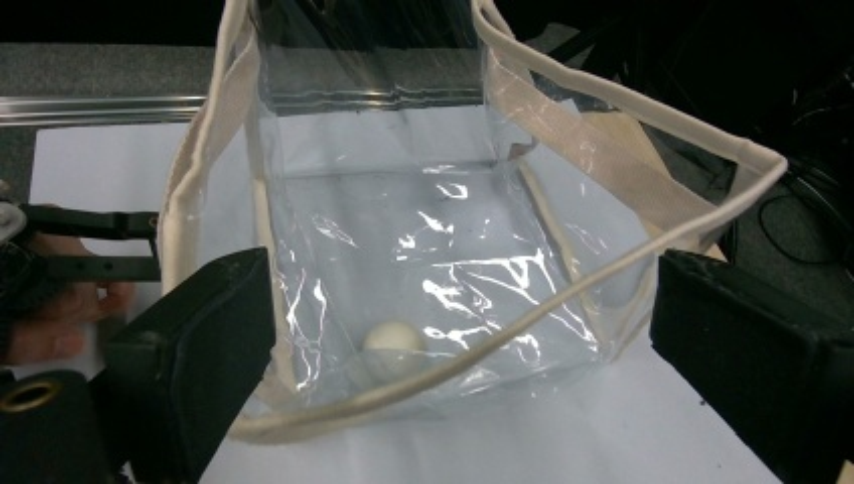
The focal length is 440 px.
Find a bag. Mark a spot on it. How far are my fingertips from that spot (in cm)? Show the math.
Where the fingertips would meet: pixel (461, 267), depth ~ 11.2 cm
Bag: pixel (460, 202), depth ~ 39.1 cm
Forward = object depth - fingertip depth = 39.1 - 11.2 = 27.9 cm
Right of the fingertips ~ 2.1 cm
Down from the fingertips ~ -4.1 cm
Distance = sqrt(forward**2 + right**2 + down**2) = sqrt(27.9**2 + 2.1**2 + (-4.1)**2) = 28.3 cm
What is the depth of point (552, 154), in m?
0.437
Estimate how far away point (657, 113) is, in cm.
19.8
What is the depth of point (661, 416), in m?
0.326
